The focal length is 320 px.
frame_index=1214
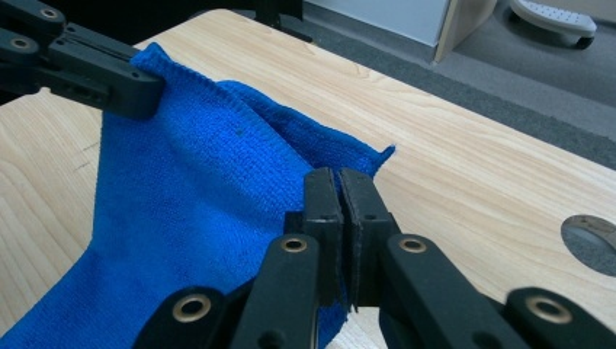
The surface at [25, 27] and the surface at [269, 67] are 0.283 m apart.
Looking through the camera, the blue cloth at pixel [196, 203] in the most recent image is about 0.146 m away.
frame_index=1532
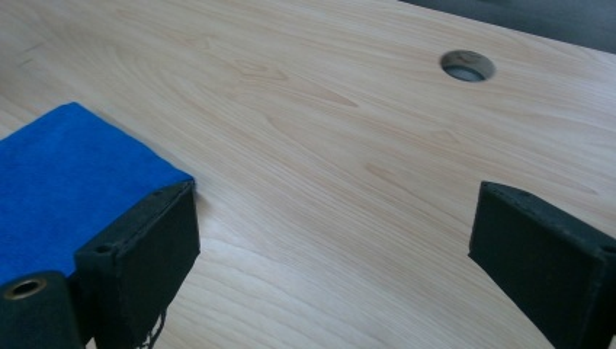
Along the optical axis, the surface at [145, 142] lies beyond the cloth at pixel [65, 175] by 0.037 m.
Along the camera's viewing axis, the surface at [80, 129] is 0.235 m out.
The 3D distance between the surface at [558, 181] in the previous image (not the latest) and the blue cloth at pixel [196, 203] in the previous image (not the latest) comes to 0.291 m.
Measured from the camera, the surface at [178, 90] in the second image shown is 0.286 m away.
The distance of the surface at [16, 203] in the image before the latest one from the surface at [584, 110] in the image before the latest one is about 1.557 m.
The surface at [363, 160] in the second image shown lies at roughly 0.233 m from the camera.
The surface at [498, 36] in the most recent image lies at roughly 0.322 m from the camera.
